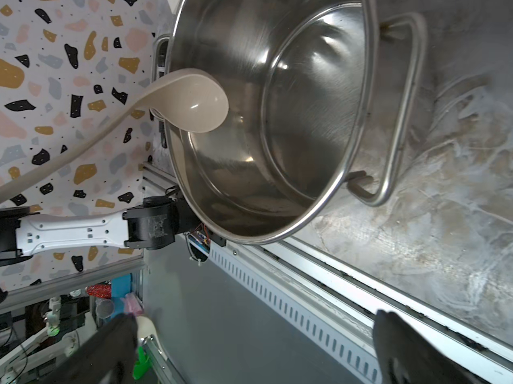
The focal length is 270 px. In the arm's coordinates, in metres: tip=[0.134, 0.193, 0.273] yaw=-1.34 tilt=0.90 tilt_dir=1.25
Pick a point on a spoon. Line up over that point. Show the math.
Spoon: at (194, 103)
Spot straight below the gripper: (449, 219)
Error right in the image ≈ -0.189 m
Error up in the image ≈ 0.110 m
Image right, in the arm's axes = (cos(yaw), sin(yaw)) = (cos(-1.34), sin(-1.34)) = (0.229, -0.973)
Image up, in the arm's axes = (-sin(yaw), cos(yaw)) = (0.973, 0.229)
Move = error right · image right + error up · image up = -0.189 · (0.229, -0.973) + 0.110 · (0.973, 0.229) = (0.064, 0.209) m
Target = tip + move = (0.134, 0.193) + (0.064, 0.209) = (0.198, 0.402) m
Length of the move = √(0.064² + 0.209²) = 0.219 m
Lined up already (within 0.02 m)? 0.219 ≥ 0.02, so no
